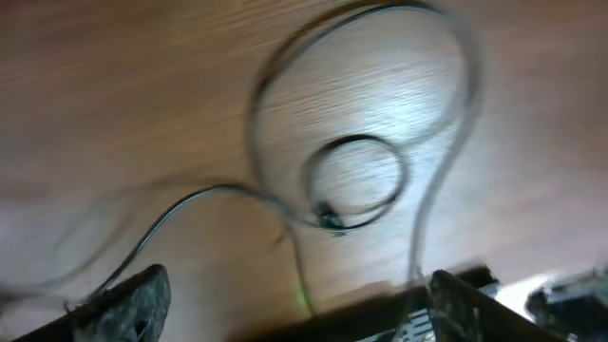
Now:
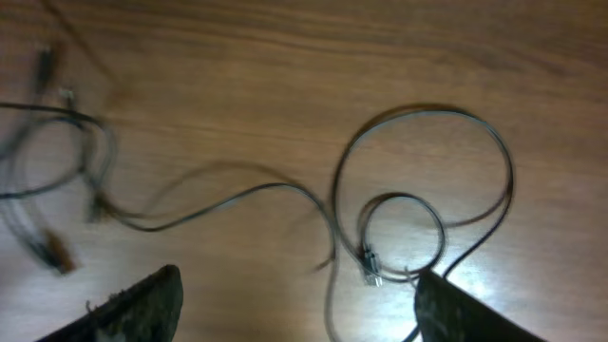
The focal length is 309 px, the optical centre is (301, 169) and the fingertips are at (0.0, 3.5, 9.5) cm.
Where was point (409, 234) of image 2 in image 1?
[364, 174]
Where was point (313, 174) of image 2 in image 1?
[226, 161]
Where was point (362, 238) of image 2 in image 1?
[311, 199]
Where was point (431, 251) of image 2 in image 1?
[393, 179]
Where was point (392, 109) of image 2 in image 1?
[293, 36]
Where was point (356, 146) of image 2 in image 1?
[262, 109]
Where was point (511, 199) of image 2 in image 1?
[479, 93]
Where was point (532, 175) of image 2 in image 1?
[502, 51]
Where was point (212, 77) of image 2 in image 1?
out of view
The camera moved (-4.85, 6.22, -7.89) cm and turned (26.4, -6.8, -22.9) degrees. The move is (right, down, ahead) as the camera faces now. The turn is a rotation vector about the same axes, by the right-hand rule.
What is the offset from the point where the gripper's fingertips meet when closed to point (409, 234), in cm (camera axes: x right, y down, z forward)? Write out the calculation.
Match in image 1: (364, 174)
Lens distortion: small
Without the rotation = (364, 174) rotated by (-26.4, 6.8, 22.9) degrees = (375, 367)
Shift in y = 367 - 234 = 133 px
Pixels from centre = 367 - 169 = 198 px
Depth = (focal length * move down - pixels from centre * move ahead) / shift = (309 * 6.22 - 198 * (-7.89)) / 133 = (1921.98 - (-1562.22)) / 133 = 3484.2 / 133 = 26.2 cm
Right of the camera = (x - centre x) * depth / focal length = (409 - 301) * 26.2 / 309 = 9.2 cm
Down from the camera = (y - centre y) * depth / focal length = (234 - 169) * 26.2 / 309 = 5.5 cm
From the fingertips = (right, down, depth) - fingertips = (9.2, 5.5, 26.2) - (0.0, 3.5, 9.5) = (9.2, 2.0, 16.7) cm
Between the fingers? no
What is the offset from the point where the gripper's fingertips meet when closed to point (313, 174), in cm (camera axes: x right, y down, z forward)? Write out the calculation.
Match in image 1: (226, 161)
Lens distortion: small
Without the rotation = (226, 161) rotated by (-26.4, 6.8, 22.9) degrees = (239, 283)
Shift in y = 283 - 174 = 109 px
Pixels from centre = 283 - 169 = 114 px
Depth = (focal length * move down - pixels from centre * move ahead) / shift = (309 * 6.22 - 114 * (-7.89)) / 109 = (1921.98 - (-899.46)) / 109 = 2821.44 / 109 = 25.9 cm
Right of the camera = (x - centre x) * depth / focal length = (313 - 301) * 25.9 / 309 = 1.0 cm
Down from the camera = (y - centre y) * depth / focal length = (174 - 169) * 25.9 / 309 = 0.4 cm
From the fingertips = (right, down, depth) - fingertips = (1.0, 0.4, 25.9) - (0.0, 3.5, 9.5) = (1.0, -3.1, 16.4) cm
Between the fingers? no
